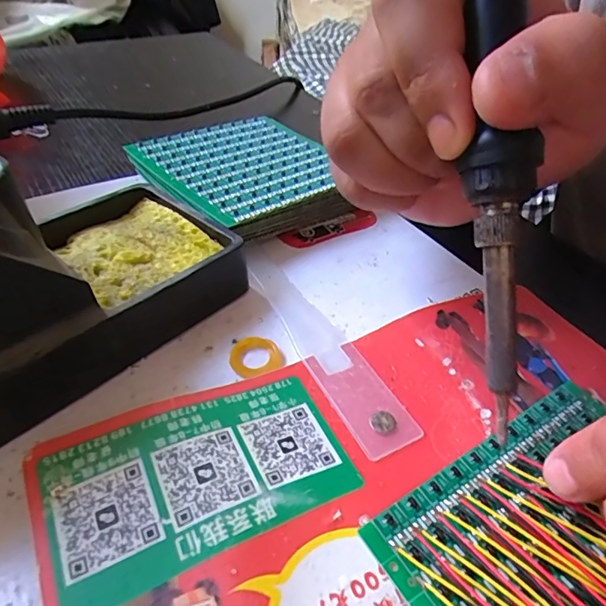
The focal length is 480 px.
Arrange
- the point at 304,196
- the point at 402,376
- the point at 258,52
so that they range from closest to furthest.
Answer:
the point at 402,376 < the point at 304,196 < the point at 258,52

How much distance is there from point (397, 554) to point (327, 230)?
15.8cm

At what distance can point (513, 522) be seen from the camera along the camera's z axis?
13.1cm

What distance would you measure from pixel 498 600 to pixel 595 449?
0.043 meters

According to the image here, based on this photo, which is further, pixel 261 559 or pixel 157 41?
pixel 157 41

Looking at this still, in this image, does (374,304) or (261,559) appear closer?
(261,559)

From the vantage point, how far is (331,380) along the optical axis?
16.7 centimetres

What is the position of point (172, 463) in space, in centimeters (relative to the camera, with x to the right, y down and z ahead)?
(-3.7, 4.5, 13.6)

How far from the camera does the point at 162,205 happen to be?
0.699 ft

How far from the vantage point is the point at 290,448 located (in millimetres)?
146

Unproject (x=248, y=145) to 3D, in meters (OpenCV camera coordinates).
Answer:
(-0.031, -0.088, 0.272)

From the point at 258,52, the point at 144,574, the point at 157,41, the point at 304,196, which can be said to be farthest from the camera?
the point at 258,52

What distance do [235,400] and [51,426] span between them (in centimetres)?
5.8

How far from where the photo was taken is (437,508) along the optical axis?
0.133 meters

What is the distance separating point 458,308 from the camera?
194 millimetres

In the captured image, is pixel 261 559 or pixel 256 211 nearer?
pixel 261 559

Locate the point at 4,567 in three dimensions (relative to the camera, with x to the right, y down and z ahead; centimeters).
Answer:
(-7.4, 6.5, 11.9)

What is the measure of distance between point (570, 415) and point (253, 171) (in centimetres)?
17.8

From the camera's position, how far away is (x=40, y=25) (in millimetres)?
1080

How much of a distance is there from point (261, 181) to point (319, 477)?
0.150 meters

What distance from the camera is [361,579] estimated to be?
12.0cm

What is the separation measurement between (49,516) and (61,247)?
0.372 feet

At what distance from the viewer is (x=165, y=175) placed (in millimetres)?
240
